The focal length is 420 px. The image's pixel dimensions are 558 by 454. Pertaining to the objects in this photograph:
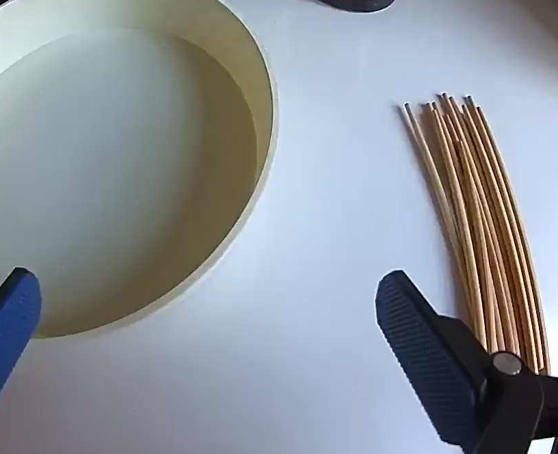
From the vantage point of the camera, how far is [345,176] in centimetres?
31.0

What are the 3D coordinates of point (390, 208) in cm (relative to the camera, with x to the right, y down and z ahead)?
(8.3, -1.2, 30.3)

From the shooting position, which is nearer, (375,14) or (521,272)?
(521,272)

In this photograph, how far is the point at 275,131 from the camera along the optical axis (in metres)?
0.225

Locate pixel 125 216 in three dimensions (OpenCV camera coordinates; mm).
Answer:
(-100, -5, 262)

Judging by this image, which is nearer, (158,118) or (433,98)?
(158,118)

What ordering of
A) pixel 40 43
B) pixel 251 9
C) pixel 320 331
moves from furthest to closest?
pixel 251 9
pixel 40 43
pixel 320 331

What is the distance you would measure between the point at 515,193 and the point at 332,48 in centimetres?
20.7

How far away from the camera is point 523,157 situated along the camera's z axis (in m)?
0.326

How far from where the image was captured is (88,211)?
0.261 meters

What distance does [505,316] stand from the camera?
0.271 m

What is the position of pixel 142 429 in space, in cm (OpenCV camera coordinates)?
(-8.0, 13.3, 23.8)

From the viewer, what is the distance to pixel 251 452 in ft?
0.784

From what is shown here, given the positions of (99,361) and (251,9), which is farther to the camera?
(251,9)

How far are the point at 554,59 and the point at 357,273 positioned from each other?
1.145ft

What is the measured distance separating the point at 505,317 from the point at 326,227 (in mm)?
152

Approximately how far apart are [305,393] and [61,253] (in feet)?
0.595

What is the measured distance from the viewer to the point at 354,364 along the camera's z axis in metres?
0.263

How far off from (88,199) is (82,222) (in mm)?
17

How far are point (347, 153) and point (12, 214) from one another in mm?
253

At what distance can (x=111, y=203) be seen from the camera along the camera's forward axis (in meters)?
0.264

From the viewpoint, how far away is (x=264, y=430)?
245mm

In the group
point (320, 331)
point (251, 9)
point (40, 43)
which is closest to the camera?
point (320, 331)
